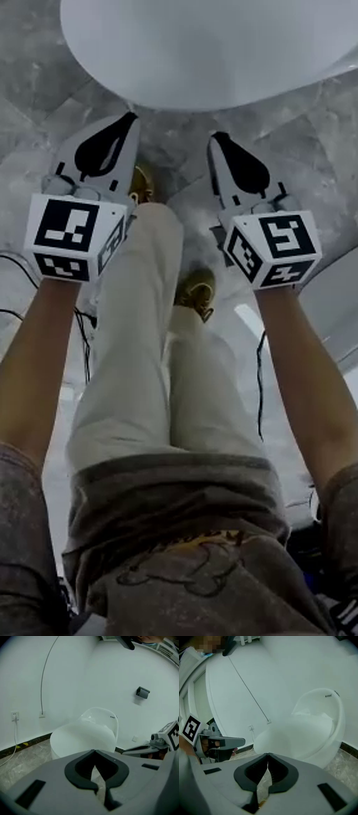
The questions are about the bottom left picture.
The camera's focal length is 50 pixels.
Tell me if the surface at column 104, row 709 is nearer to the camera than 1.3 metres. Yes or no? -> yes
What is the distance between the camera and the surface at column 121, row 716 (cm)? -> About 70.5 centimetres from the camera.
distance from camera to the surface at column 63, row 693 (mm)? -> Roughly 747 millimetres from the viewpoint.
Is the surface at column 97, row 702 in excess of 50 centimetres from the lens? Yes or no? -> yes
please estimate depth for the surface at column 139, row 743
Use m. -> Depth: 0.631 metres.
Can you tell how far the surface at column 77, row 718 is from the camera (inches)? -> It's 42.5 inches away.
